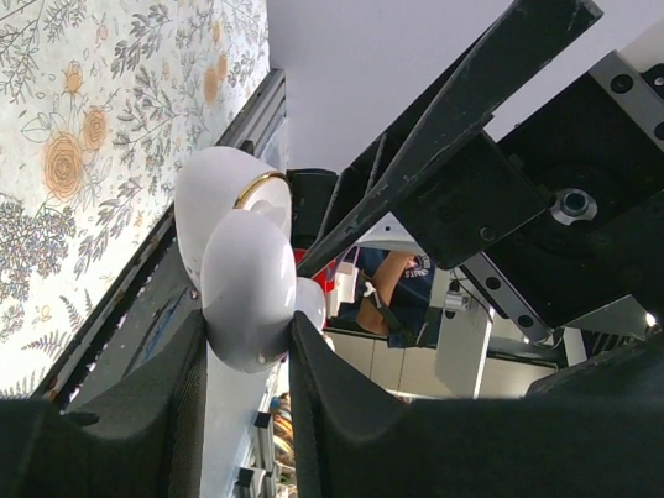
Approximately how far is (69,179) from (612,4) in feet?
2.359

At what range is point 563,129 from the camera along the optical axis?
0.200 meters

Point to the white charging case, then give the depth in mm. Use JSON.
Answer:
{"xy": [246, 271], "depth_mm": 117}

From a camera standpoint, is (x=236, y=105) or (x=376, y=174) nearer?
(x=376, y=174)

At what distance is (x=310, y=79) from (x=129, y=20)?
50.4 centimetres

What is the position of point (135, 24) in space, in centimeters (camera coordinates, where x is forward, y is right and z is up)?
(37.8, -14.6, 16.8)

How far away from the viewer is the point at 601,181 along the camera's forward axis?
7.96 inches

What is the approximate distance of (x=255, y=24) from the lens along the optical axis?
2.187 ft

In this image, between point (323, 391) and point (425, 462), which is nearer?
point (425, 462)

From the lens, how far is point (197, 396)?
107 mm

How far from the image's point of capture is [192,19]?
1.565 ft

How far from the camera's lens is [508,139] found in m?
0.208

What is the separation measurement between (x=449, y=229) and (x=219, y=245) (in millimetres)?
123

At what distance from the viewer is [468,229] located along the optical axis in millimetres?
216

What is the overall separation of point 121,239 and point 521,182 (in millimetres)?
301

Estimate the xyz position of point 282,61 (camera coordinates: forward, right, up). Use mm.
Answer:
(834, -80, 296)

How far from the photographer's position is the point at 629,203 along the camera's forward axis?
0.202 meters

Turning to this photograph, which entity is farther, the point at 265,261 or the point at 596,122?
the point at 596,122
